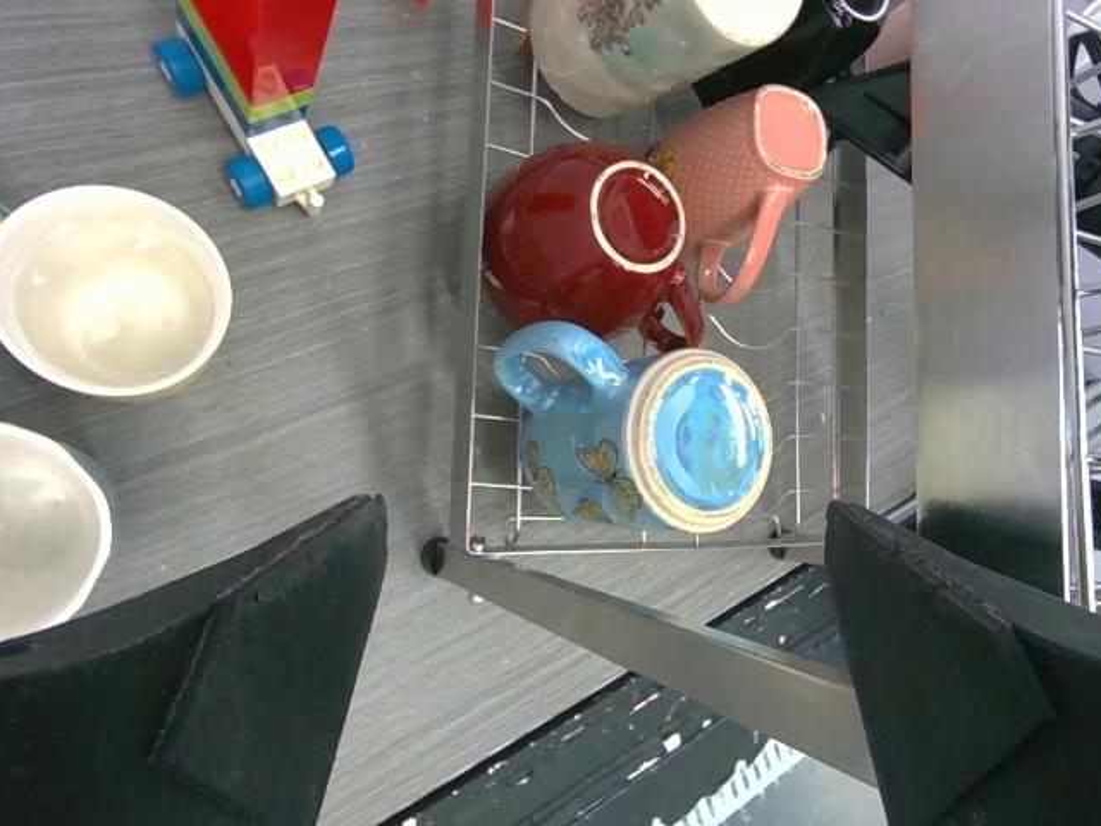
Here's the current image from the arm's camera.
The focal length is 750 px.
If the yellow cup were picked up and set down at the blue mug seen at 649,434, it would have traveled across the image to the right.
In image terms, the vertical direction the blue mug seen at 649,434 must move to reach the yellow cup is up.
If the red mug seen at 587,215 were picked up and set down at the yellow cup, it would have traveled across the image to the left.
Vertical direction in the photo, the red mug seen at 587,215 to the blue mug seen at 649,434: down.
